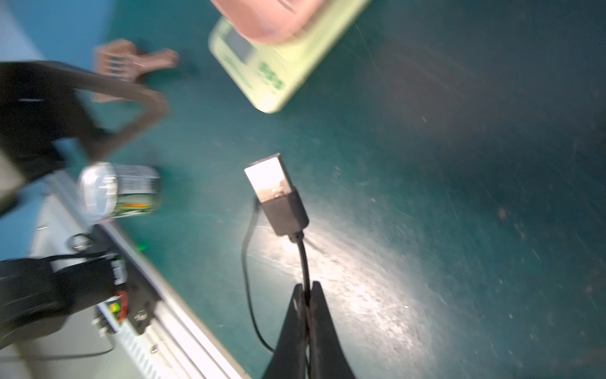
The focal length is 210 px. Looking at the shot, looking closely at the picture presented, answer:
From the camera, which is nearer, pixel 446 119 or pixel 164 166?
pixel 446 119

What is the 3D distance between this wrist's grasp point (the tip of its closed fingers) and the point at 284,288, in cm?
16.6

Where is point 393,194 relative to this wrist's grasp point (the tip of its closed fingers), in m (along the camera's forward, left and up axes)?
(0.109, -0.087, 0.037)

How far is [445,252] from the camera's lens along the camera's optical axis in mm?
186

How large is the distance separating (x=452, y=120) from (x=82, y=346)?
677mm

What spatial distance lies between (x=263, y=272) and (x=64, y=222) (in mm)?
457

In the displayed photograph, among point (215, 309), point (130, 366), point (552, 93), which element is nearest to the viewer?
point (552, 93)

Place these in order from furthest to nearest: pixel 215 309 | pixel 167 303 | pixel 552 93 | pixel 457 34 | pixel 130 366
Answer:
pixel 130 366, pixel 167 303, pixel 215 309, pixel 457 34, pixel 552 93

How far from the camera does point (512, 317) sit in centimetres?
16.8

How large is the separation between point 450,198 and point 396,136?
70mm

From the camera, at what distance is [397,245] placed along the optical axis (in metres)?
0.201

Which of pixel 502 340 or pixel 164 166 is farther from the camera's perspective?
pixel 164 166

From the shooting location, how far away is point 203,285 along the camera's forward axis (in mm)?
293

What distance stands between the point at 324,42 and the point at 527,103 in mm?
180

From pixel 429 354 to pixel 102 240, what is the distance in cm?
48.5

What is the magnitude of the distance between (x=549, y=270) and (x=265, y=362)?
28.2 centimetres

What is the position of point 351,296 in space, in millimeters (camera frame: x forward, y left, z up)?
(216, -50, -111)

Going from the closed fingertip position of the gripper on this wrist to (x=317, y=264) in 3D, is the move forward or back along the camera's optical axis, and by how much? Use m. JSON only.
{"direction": "forward", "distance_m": 0.136}

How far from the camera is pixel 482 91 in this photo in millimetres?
180

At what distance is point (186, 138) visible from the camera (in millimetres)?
315

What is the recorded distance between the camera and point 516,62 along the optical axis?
0.172 metres

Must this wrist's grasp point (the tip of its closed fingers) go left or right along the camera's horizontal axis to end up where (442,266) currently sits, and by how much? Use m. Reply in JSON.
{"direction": "right", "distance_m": 0.122}

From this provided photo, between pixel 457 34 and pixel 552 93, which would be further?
pixel 457 34

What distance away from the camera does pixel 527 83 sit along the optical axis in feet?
0.555

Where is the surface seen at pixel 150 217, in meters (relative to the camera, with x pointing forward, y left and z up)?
(0.341, 0.246, -0.058)

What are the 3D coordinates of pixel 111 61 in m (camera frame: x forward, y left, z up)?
(0.354, 0.320, 0.182)

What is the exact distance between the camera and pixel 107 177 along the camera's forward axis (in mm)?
276
